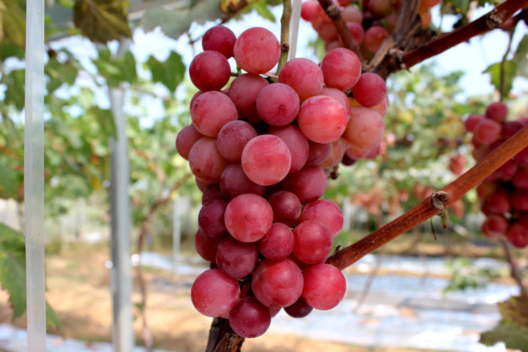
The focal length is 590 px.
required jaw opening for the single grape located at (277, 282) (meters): 0.025
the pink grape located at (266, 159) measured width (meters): 0.025
